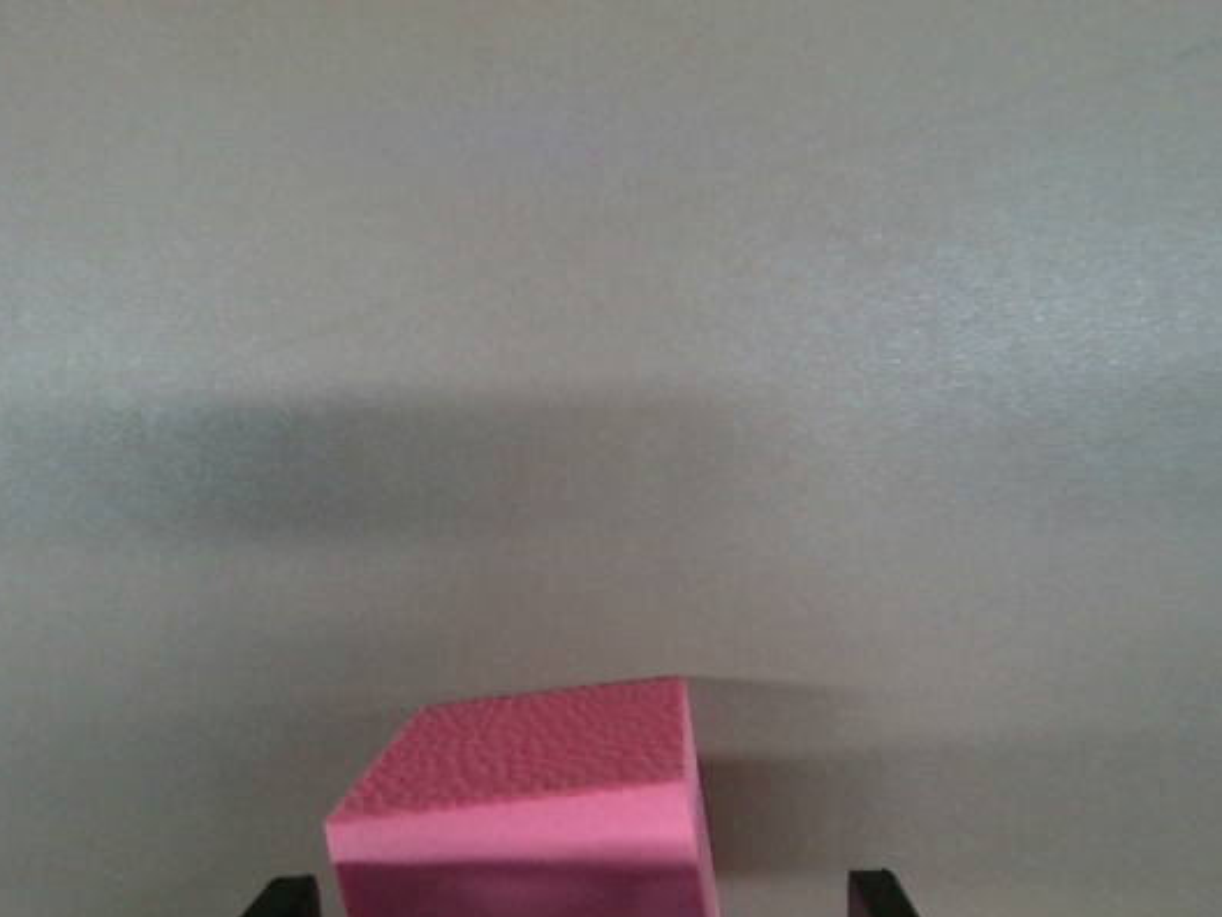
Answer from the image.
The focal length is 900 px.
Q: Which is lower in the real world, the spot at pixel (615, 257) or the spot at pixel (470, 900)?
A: spot at pixel (615, 257)
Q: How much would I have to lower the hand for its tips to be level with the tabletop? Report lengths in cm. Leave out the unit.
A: 3.8
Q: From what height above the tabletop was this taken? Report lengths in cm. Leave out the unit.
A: 18.9
